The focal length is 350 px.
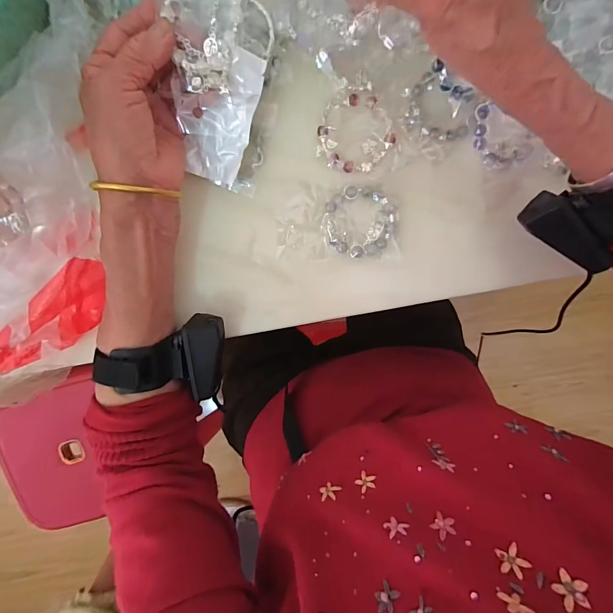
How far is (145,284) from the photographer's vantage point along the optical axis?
26.0 cm

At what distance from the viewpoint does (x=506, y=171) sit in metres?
0.295

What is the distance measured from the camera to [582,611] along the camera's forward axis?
156mm

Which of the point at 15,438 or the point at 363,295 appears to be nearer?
the point at 363,295

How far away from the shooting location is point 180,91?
25.0cm

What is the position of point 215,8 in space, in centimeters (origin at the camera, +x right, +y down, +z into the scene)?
(-6.0, -19.6, 23.1)

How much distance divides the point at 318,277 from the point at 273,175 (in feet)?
0.311

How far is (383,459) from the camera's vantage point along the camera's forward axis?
10.63 inches

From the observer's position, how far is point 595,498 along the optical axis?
0.201 m

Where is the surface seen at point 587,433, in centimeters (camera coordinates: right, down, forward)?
(90.5, 41.0, 113.0)

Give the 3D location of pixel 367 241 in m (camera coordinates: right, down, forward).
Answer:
(0.052, -0.056, 0.302)

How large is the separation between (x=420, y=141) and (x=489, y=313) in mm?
1123

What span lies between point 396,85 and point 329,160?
0.082 m

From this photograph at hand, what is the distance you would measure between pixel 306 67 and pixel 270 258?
156mm

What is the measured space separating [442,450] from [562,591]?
0.102 m

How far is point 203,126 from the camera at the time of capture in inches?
10.46

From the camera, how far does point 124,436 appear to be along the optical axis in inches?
10.25

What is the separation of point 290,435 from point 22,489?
2.091ft

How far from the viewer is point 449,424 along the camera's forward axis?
0.921 ft

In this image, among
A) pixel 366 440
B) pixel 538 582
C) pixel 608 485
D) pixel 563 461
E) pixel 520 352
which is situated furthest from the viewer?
pixel 520 352

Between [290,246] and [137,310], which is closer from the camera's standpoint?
[137,310]

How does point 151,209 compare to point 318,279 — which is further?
point 318,279

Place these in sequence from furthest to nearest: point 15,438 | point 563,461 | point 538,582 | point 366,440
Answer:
1. point 15,438
2. point 366,440
3. point 563,461
4. point 538,582
